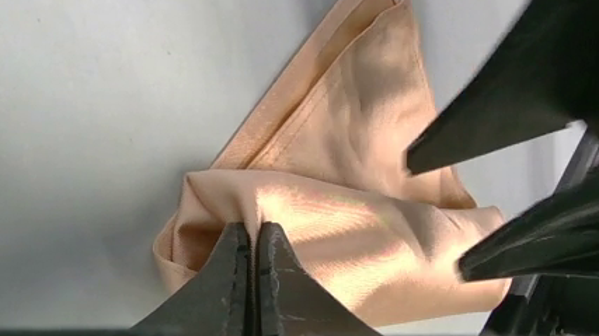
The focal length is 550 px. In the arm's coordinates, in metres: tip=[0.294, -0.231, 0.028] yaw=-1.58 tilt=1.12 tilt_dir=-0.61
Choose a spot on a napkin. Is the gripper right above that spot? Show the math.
Napkin: pixel (361, 202)
Going straight down, the gripper lands at: (220, 231)
Gap right in the image ~ 0.069 m
Gap up in the image ~ 0.004 m
Image right, in the arm's axes = (cos(yaw), sin(yaw)) = (cos(-1.58), sin(-1.58)) = (-0.009, -1.000)
Image up, in the arm's axes = (-sin(yaw), cos(yaw)) = (1.000, -0.009)
Move = gap right * image right + gap up * image up = 0.069 * (-0.009, -1.000) + 0.004 * (1.000, -0.009) = (0.003, -0.069) m
New position = tip + move = (0.294, -0.231) + (0.003, -0.069) = (0.297, -0.300) m
Length of the move = sqrt(0.003**2 + (-0.069)**2) = 0.069 m
Lined up (within 0.02 m)? 0.069 >= 0.02, so no
